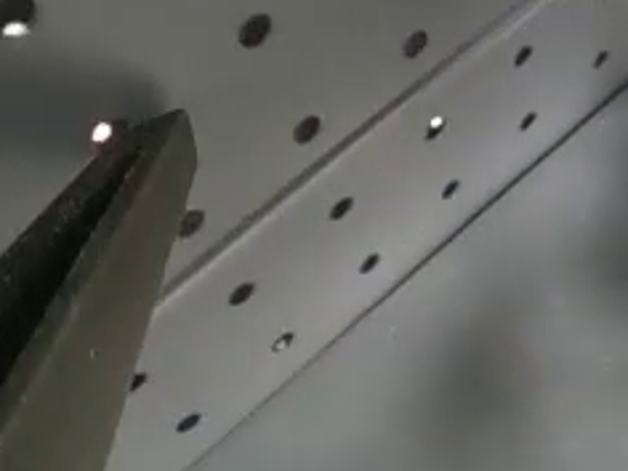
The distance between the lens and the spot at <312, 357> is 20cm.
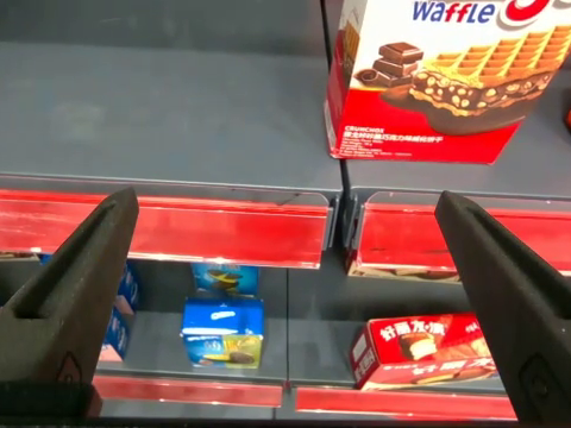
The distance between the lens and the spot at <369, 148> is 23cm.
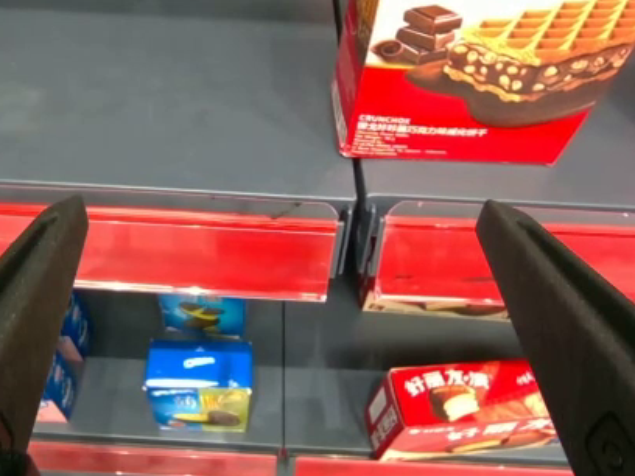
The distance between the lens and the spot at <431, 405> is 49cm.
